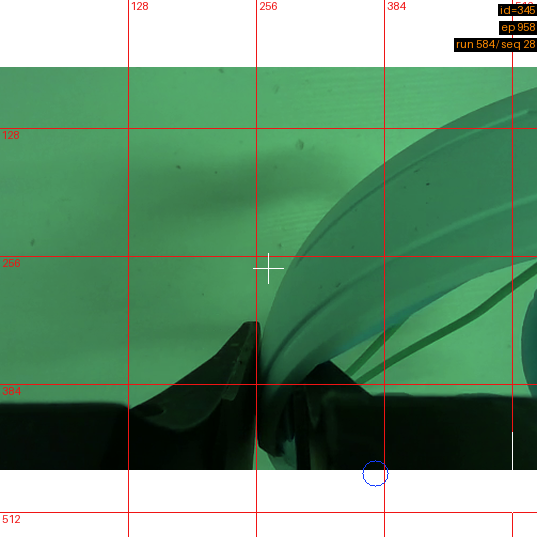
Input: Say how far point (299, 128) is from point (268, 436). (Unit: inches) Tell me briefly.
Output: The straight-line distance between point (299, 128) and point (268, 436) is 10.8 in.
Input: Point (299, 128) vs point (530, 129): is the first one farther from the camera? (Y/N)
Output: Y
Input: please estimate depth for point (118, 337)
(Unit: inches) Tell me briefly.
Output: Point (118, 337) lies at roughly 13.7 in from the camera.
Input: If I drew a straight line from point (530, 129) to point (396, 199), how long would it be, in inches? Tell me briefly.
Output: In the real scene, point (530, 129) and point (396, 199) are separated by 1.0 in, point to point.
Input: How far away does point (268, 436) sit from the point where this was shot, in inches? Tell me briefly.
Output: The camera is separated from point (268, 436) by 4.2 in.
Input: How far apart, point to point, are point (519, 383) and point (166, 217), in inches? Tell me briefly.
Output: The distance from point (519, 383) to point (166, 217) is 14.2 in.
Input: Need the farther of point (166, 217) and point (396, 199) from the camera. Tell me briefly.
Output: In this photo, of point (166, 217) and point (396, 199), the more distant one is point (166, 217).
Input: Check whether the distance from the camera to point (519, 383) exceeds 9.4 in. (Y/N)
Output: Y
